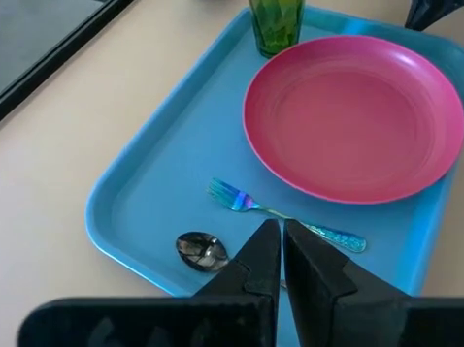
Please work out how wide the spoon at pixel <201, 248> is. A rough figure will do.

I'd estimate 5 centimeters.

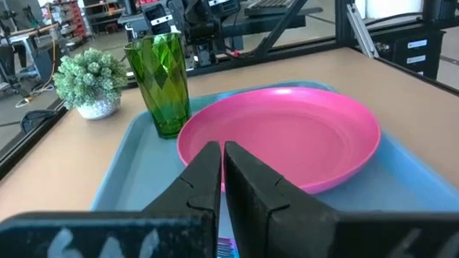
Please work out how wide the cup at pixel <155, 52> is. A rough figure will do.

I'd estimate 7 centimeters.

